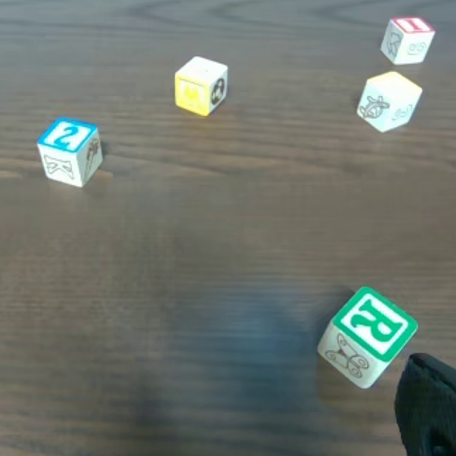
**Could you tell me how far to the left or right the pale block seen at (69,144) is from the fingers? Answer in metres.**
0.071 m to the left

**Tell me the along-axis distance from the gripper's tips to the pale block seen at (69,144). Answer in metres.**
approximately 0.205 m

